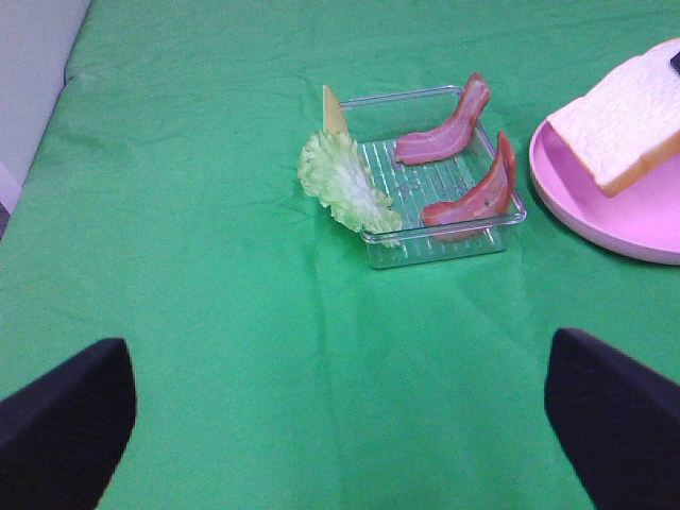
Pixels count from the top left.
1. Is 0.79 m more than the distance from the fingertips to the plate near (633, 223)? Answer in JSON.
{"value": true}
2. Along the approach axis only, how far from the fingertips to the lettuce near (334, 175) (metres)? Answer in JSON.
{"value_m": 0.324}
